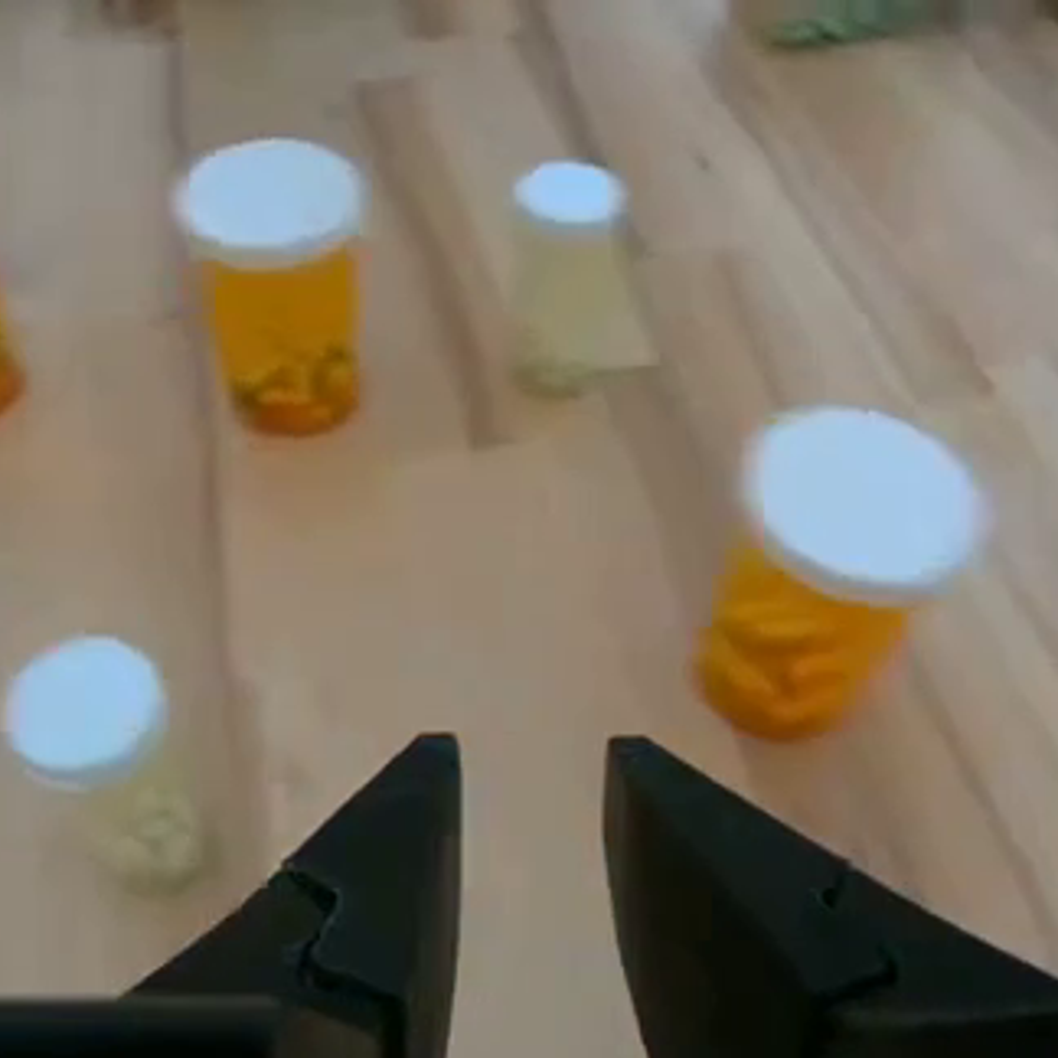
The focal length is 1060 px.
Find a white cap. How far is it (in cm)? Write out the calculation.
Location: (866, 504)
Edges: (752, 452), (969, 560)
Size in pixels = sqrt((969 - 752)^2 + (560 - 452)^2) = 242 px
Actual size ≈ 4.4 cm
Depth = focal length * actual size / size in pixels = 1060 * 4.4 / 242 = 19.3 cm
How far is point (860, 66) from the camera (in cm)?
43.1
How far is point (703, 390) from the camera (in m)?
0.316
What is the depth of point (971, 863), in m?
0.229
